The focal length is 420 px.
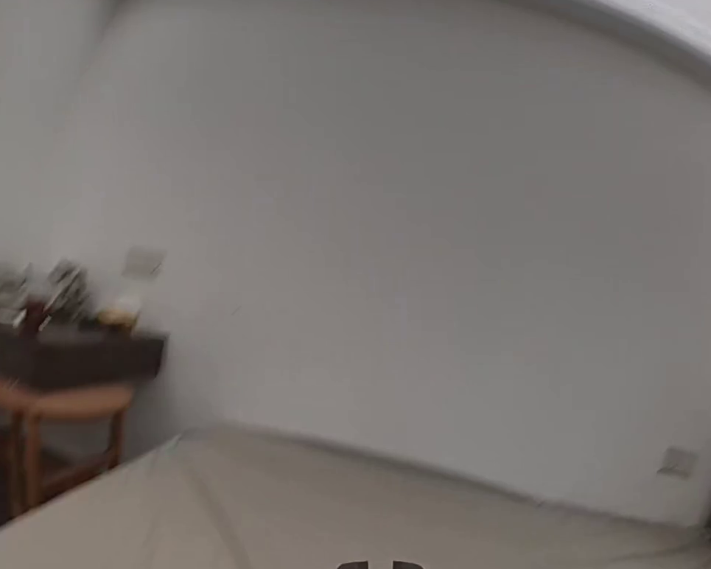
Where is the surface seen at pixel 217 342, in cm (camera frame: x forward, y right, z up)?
(146.6, -50.1, -19.4)

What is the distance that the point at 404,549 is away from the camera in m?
0.774

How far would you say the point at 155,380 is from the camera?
148.4 cm

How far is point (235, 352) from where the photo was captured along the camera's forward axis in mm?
1452

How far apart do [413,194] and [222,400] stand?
0.993 meters

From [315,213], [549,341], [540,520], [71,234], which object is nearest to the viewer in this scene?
[540,520]

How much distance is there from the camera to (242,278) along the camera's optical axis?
4.858 feet

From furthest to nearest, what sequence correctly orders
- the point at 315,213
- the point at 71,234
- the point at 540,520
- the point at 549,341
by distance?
the point at 71,234, the point at 315,213, the point at 549,341, the point at 540,520

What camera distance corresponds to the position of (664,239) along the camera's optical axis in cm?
130.2

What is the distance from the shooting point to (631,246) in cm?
131.6

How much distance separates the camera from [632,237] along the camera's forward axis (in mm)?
1320

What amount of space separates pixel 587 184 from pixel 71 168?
2.158m

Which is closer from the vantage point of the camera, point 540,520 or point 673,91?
point 540,520

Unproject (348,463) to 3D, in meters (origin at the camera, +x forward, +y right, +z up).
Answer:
(1.251, -0.028, -0.569)

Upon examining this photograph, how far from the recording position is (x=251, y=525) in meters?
0.752

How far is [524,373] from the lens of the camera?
1.314 meters

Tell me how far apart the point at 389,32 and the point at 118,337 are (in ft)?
4.908

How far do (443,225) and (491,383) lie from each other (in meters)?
0.559

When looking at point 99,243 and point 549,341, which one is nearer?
point 549,341

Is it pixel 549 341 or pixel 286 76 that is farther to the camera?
pixel 286 76

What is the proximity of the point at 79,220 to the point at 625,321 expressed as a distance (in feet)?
7.312

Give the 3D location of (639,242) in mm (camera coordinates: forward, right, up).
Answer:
(1314, 1018, 210)

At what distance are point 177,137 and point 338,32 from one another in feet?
2.494
